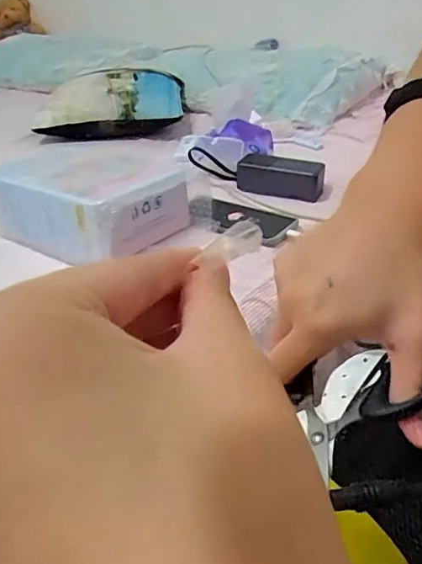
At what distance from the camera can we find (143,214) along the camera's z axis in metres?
0.561

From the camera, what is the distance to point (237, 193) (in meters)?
0.722

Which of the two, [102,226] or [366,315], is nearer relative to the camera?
[366,315]

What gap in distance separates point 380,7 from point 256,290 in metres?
1.002

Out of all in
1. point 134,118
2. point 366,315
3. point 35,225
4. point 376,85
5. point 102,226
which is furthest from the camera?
point 376,85

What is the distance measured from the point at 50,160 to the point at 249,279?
0.620 metres

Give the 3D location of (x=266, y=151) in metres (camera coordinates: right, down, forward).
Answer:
(0.099, -0.231, 0.845)

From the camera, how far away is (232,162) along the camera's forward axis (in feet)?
2.605

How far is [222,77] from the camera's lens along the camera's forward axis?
1.230 meters

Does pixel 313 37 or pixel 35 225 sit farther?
pixel 313 37

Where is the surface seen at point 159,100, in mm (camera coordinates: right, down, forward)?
(-109, -383, 1008)

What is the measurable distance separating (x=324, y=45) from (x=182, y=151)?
21.53 inches

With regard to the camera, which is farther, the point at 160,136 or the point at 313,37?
the point at 313,37

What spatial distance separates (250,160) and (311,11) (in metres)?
0.680

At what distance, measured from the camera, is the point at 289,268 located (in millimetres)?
271

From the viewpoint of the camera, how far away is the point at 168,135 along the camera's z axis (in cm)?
101.4

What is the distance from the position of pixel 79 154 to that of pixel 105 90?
148 mm

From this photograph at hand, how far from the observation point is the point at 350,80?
1031mm

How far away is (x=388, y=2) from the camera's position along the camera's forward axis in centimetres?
115.2

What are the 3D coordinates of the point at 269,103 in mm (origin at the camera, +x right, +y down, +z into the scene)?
(127, -390, 1039)

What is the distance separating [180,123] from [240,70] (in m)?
0.366

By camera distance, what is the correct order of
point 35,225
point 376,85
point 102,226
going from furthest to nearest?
point 376,85 → point 35,225 → point 102,226

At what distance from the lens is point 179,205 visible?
0.608m
